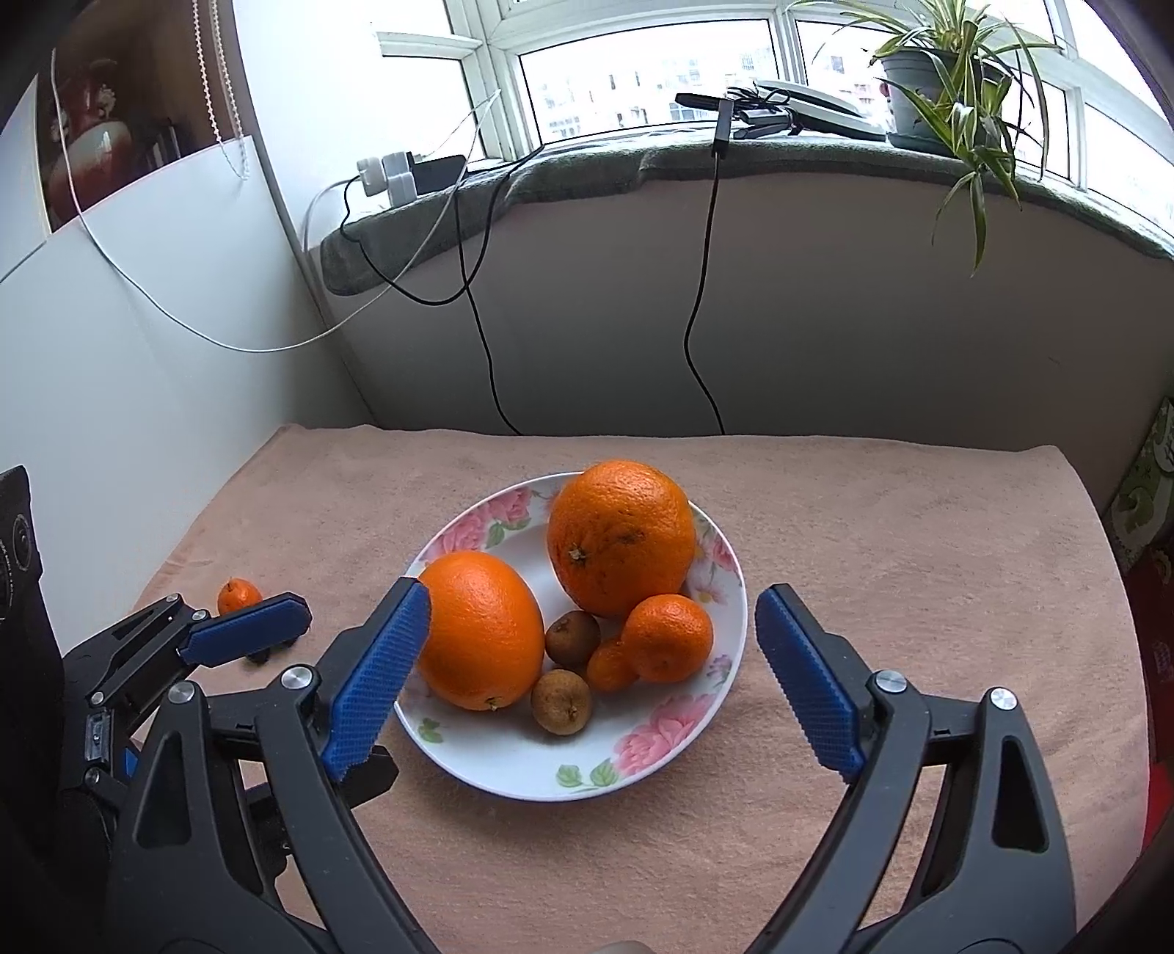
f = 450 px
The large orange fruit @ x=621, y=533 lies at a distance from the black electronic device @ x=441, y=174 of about 47.4 centimeters.
